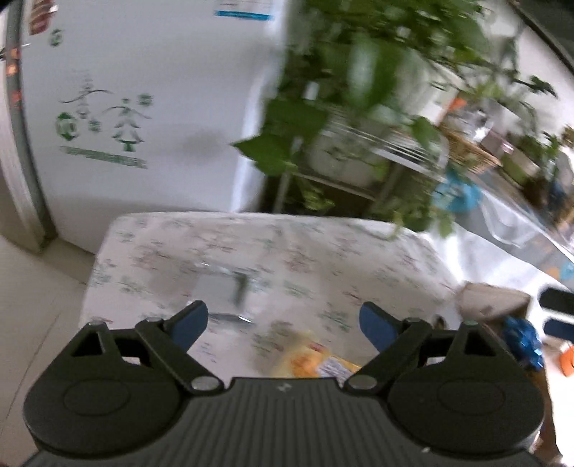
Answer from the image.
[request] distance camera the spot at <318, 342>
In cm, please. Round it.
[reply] I'd estimate 27 cm.
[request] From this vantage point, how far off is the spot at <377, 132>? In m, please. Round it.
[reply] Roughly 0.31 m from the viewpoint.
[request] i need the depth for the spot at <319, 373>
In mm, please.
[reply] Roughly 225 mm.
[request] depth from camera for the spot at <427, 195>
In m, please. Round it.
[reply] It's about 0.38 m away.
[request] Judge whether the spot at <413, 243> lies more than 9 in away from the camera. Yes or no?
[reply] yes
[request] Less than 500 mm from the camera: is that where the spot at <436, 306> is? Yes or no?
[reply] yes
